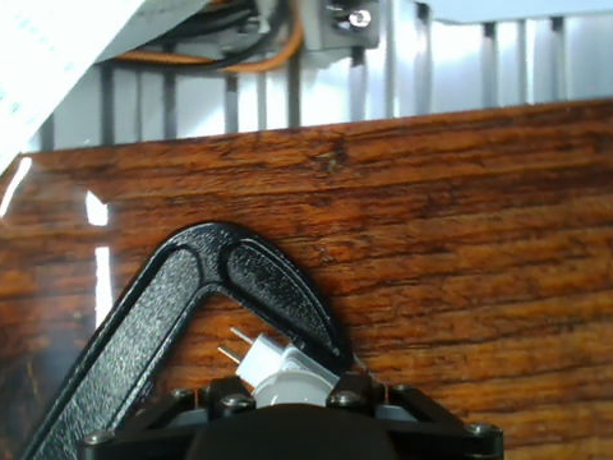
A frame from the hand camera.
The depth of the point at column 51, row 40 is 0.285 m.
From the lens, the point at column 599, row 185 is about 0.347 m away.
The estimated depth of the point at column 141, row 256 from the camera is 0.366 m.
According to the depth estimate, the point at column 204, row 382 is 0.365 m from the camera.
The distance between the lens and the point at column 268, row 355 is 0.344 m.
